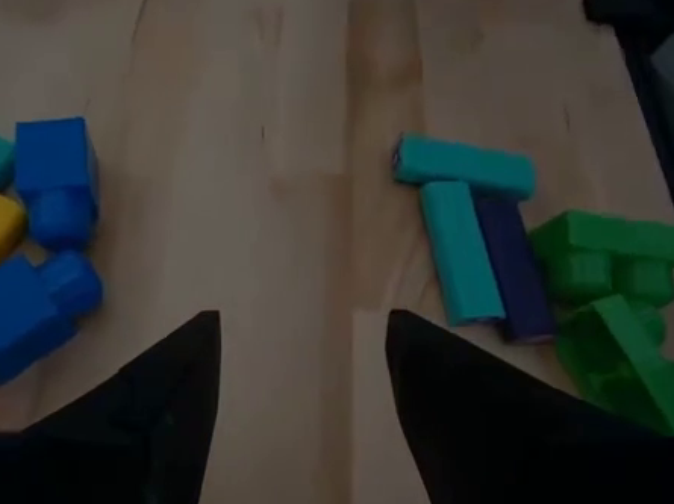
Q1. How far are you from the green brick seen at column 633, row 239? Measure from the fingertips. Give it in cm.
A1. 21.5 cm.

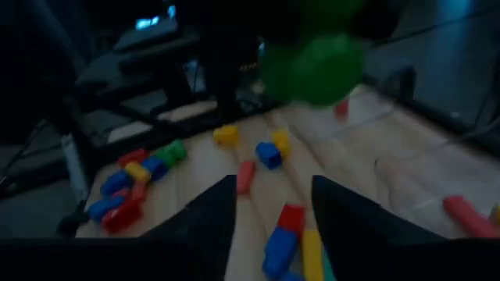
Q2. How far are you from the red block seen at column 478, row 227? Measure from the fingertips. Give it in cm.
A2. 34.8 cm.

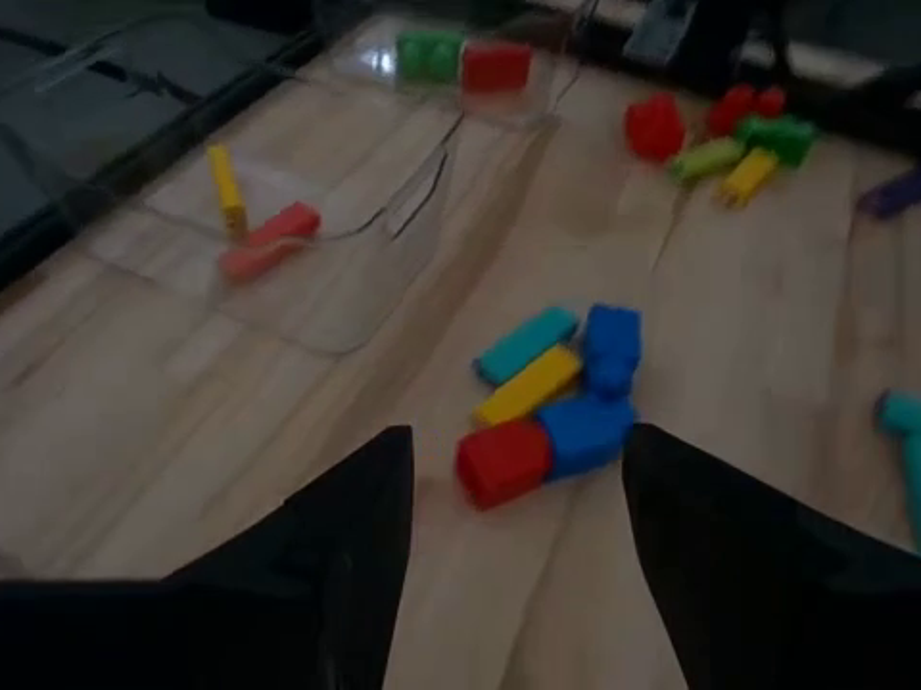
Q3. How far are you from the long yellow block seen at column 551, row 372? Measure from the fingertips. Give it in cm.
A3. 27.6 cm.

